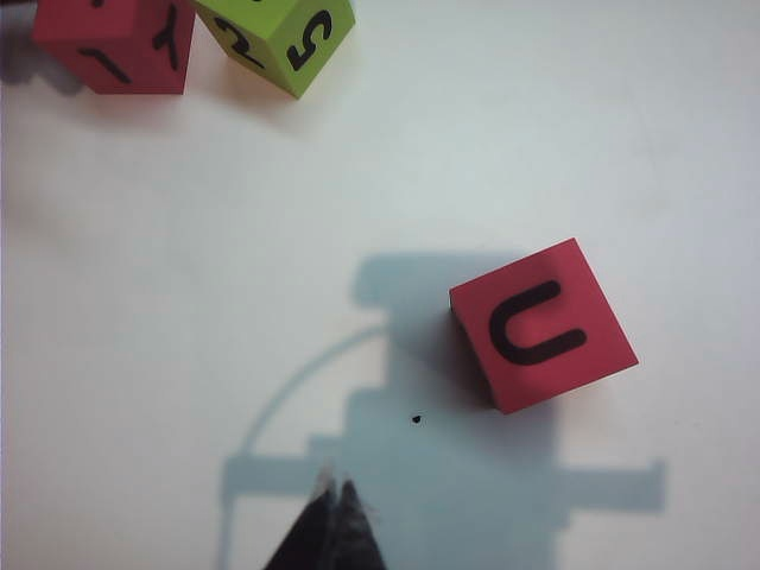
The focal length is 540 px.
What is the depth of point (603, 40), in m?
0.264
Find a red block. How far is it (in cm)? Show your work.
Pixel: (537, 317)
Endpoints: (476, 354), (605, 300)
Span in the image = sqrt((605 - 476)^2 + (354 - 300)^2) = 140 px
True span: about 5.0 cm
Depth = focal length * true span / span in the image = 540 * 5.0 / 140 = 19.3 cm
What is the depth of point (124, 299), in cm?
27.1
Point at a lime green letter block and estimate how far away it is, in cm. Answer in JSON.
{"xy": [283, 40], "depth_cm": 24.2}
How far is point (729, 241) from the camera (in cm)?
23.9
